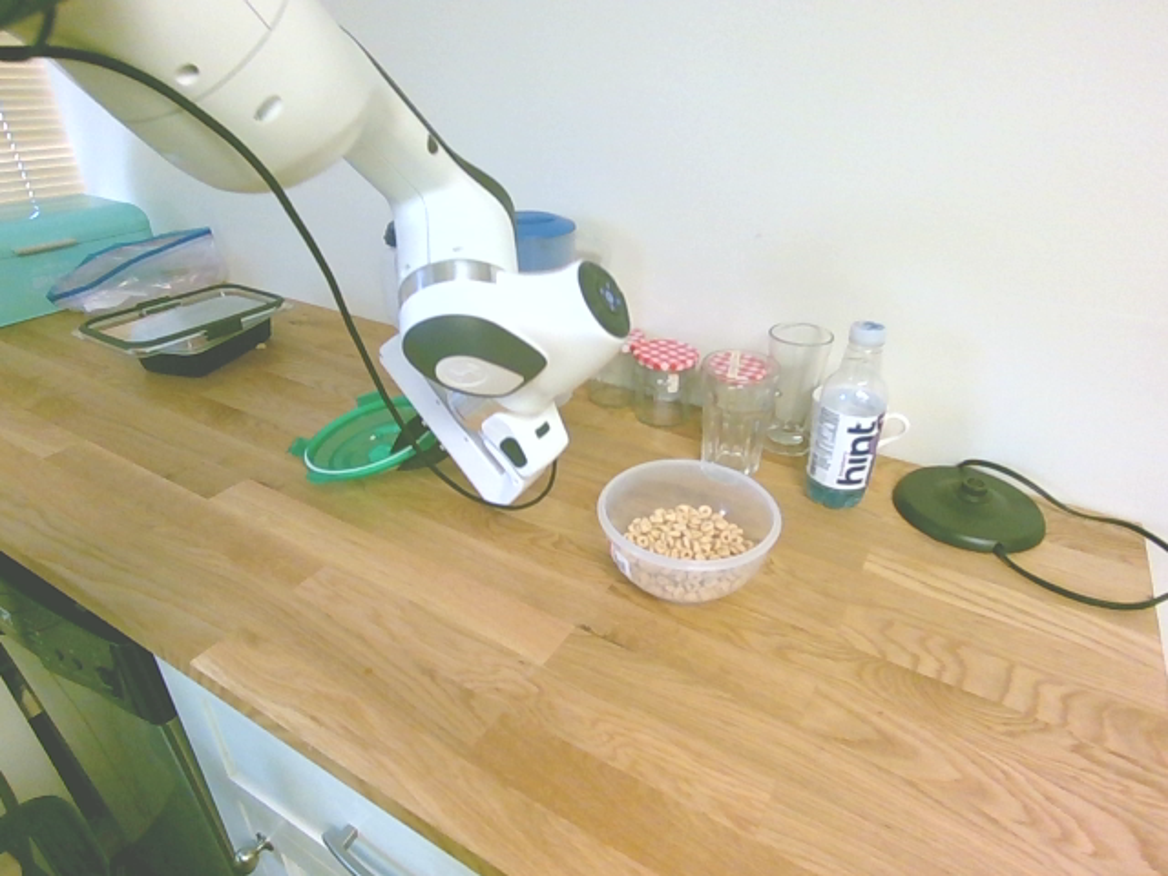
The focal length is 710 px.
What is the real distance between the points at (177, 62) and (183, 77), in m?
0.006
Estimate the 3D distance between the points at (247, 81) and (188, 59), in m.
0.022
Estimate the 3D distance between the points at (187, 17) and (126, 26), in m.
0.021
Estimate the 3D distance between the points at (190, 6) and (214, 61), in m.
0.020
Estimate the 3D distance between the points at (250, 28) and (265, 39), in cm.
0.7
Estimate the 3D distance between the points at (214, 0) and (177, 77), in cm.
3.4
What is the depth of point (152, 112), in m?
0.304
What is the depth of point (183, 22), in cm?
27.6
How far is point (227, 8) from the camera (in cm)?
28.3
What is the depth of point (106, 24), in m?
0.232
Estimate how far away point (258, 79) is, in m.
0.304
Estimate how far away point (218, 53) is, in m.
0.289
